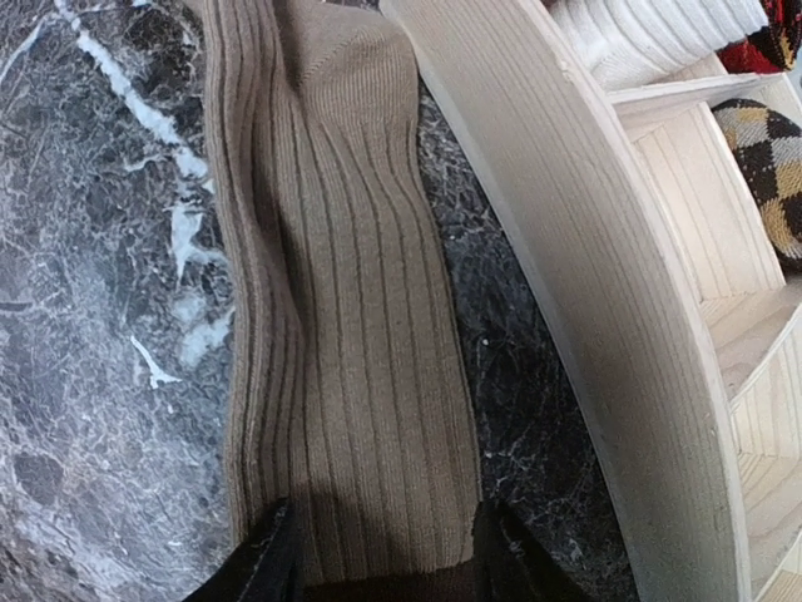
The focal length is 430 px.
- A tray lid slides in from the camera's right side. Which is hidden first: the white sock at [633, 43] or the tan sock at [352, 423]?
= the white sock
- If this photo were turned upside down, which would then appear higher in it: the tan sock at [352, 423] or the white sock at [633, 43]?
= the tan sock
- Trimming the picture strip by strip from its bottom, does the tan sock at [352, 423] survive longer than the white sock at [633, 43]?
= no
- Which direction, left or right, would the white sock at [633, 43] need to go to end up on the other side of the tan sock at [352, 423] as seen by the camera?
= left
